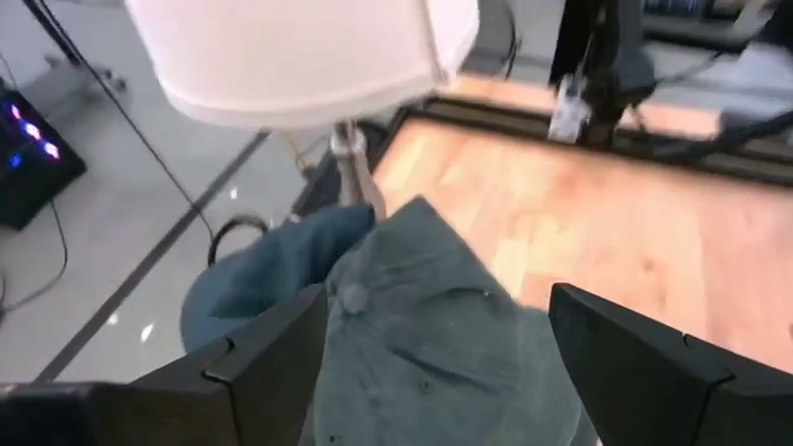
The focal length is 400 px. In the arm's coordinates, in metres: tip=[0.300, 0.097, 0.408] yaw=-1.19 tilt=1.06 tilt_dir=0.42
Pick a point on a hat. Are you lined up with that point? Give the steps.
Hat: pixel (421, 335)
Spot straight below the gripper: (436, 435)
Offset right in the image ≈ -0.006 m
Offset up in the image ≈ 0.054 m
Image right, in the arm's axes = (cos(yaw), sin(yaw)) = (cos(-1.19), sin(-1.19)) = (0.372, -0.928)
Image up, in the arm's axes = (-sin(yaw), cos(yaw)) = (0.928, 0.372)
Move = offset right · image right + offset up · image up = -0.006 · (0.372, -0.928) + 0.054 · (0.928, 0.372) = (0.048, 0.026) m
New position = tip + move = (0.300, 0.097) + (0.048, 0.026) = (0.348, 0.123) m
Distance to move = √(0.048² + 0.026²) = 0.055 m
Lined up (within 0.02 m)? 0.055 ≥ 0.02, so no
